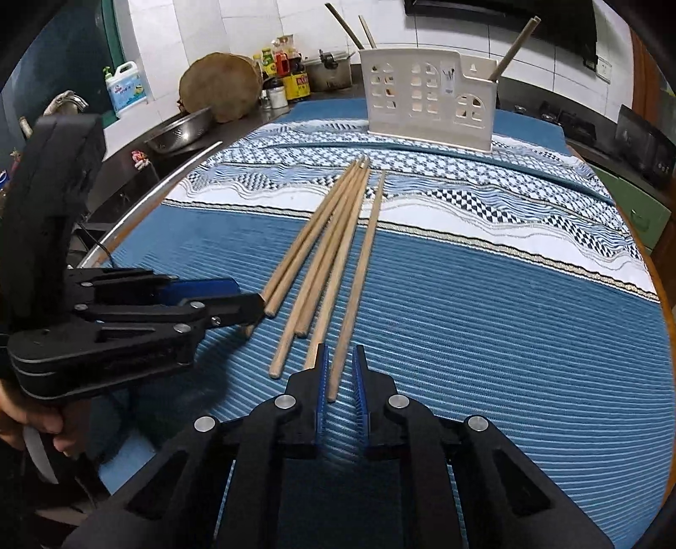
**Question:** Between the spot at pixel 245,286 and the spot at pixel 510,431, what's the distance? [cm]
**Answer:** 19.9 cm

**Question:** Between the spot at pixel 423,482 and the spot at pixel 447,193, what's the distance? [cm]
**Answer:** 24.8 cm

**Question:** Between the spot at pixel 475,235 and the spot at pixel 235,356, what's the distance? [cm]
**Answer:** 19.9 cm

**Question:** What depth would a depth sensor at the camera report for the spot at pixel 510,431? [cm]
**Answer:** 9.7 cm

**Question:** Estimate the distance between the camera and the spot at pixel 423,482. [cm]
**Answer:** 4.6 cm

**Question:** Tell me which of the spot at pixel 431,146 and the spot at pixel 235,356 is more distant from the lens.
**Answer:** The spot at pixel 431,146

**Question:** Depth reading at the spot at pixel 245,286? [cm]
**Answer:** 18.9 cm

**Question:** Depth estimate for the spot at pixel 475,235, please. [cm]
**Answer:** 18.8 cm

